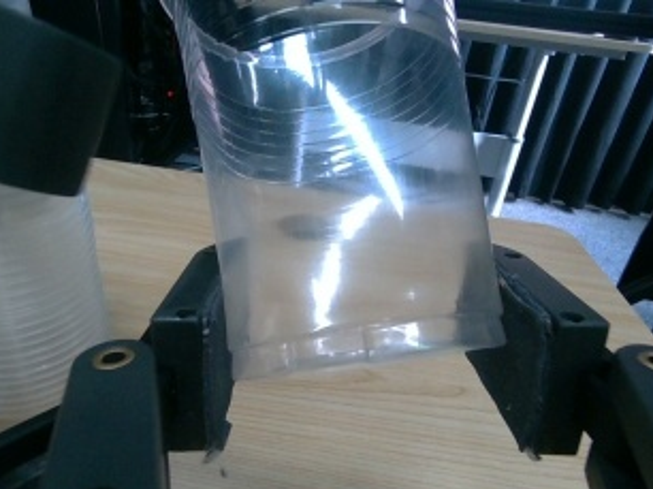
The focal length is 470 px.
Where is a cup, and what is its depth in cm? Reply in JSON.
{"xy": [338, 201], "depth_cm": 7.4}
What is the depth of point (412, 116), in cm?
7.5
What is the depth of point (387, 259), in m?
0.074
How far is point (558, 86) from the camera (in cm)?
186.9
